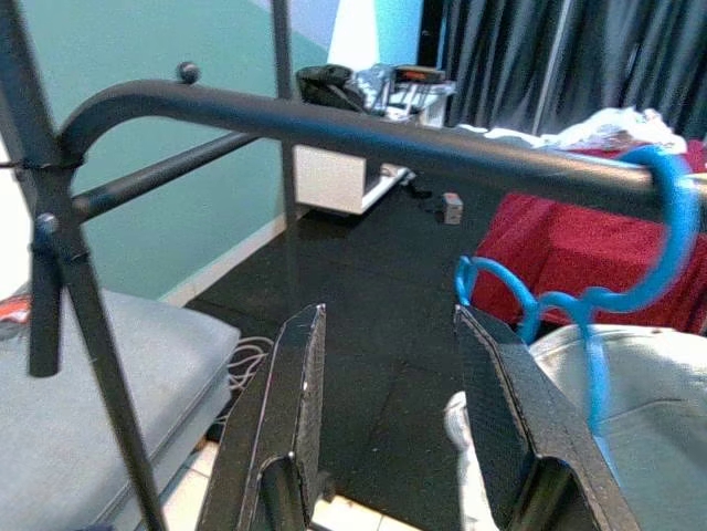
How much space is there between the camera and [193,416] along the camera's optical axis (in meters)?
0.850

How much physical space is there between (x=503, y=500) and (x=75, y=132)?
0.826 feet

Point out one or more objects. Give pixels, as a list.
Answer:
- blue hook [682,230]

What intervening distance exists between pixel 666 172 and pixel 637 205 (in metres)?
0.013

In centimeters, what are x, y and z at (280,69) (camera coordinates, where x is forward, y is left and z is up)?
(53.8, 8.5, 22.8)

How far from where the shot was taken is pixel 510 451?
0.072 metres

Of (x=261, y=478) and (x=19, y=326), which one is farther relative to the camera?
(x=19, y=326)

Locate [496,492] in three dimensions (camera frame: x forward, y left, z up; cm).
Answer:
(7.8, -2.6, -4.2)

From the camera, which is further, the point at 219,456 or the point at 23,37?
the point at 23,37

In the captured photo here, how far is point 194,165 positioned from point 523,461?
1.191 ft

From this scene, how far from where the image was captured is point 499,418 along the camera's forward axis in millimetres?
78

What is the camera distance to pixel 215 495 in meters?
0.063

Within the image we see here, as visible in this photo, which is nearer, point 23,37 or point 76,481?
point 23,37

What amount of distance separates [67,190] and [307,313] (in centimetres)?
21.6

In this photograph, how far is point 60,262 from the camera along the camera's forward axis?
0.264m

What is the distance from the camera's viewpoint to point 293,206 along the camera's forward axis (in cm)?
61.9

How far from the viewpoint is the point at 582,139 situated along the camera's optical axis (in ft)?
5.289

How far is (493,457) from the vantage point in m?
0.080
